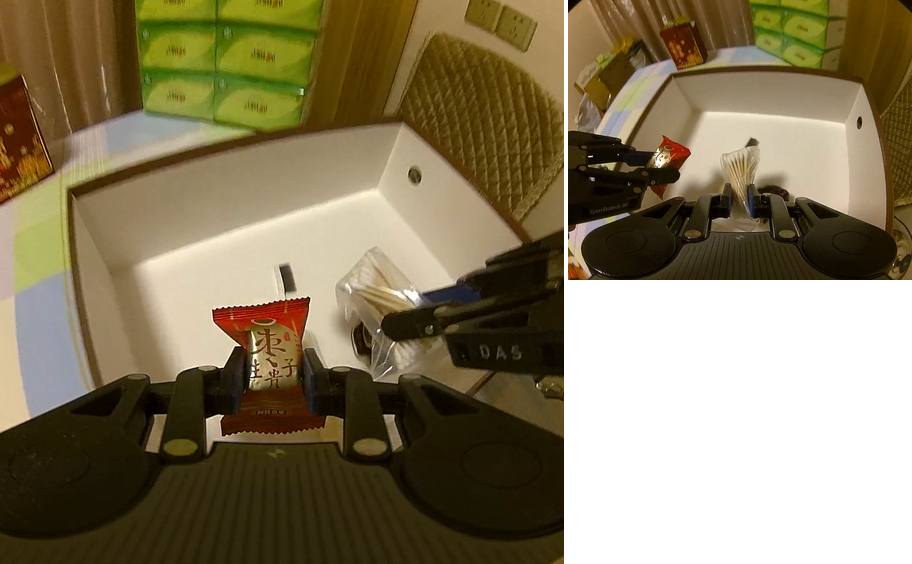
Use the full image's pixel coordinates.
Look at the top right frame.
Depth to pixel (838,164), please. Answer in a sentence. Pixel (838,164) appears at a camera distance of 233 millimetres.
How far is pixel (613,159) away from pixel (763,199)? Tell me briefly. Straight-line distance, pixel (613,159) to pixel (763,199): 165 millimetres.
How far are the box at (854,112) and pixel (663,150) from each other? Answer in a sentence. The actual distance between the box at (854,112) and pixel (663,150) is close to 290 millimetres.
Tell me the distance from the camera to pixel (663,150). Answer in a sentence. The photo places pixel (663,150) at a depth of 170 millimetres.
